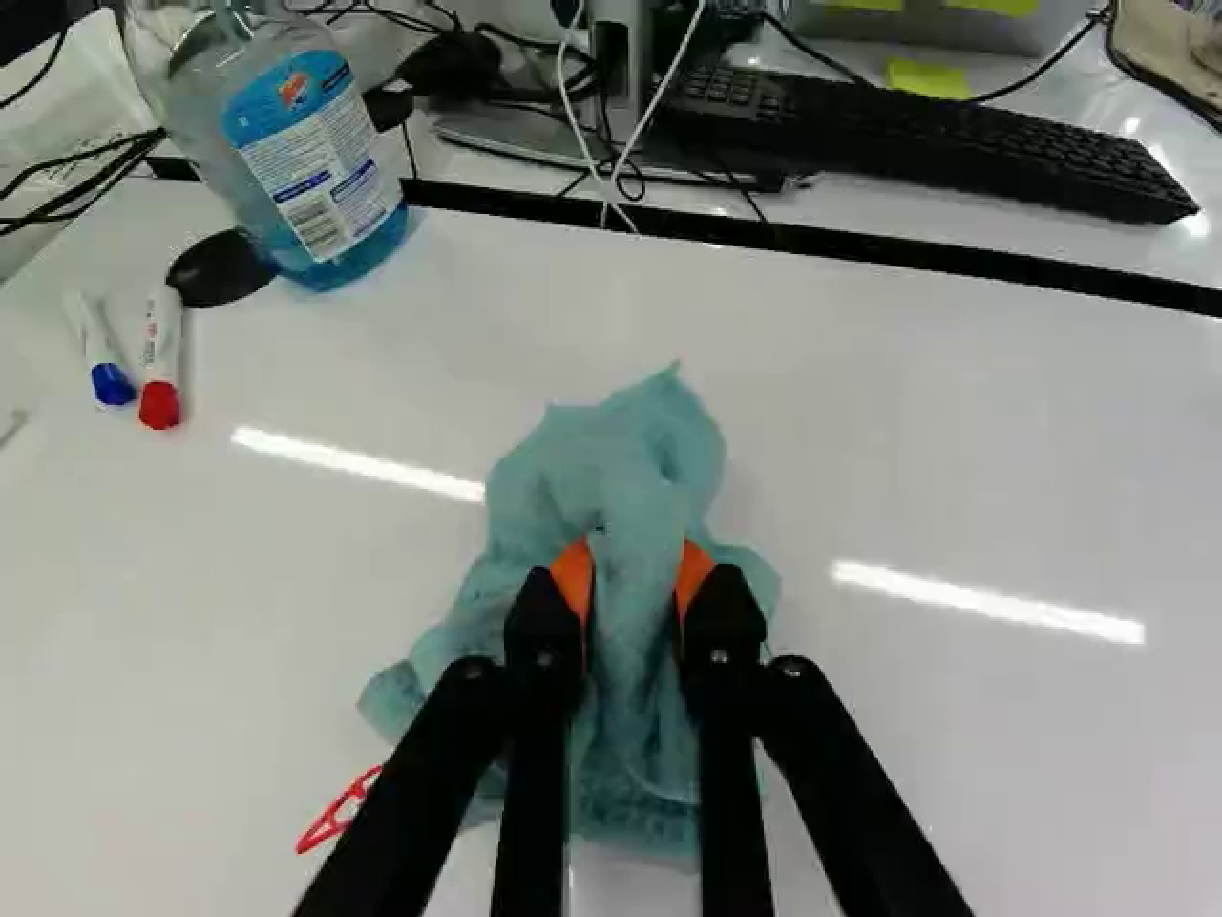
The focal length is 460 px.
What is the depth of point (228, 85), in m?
0.228
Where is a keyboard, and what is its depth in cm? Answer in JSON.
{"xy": [816, 125], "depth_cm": 35.5}
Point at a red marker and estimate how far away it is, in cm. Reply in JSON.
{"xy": [163, 323], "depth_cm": 28.9}
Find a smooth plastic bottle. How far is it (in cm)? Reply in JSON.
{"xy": [249, 85], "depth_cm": 23.1}
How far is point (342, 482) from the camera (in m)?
0.249
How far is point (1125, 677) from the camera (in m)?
0.198
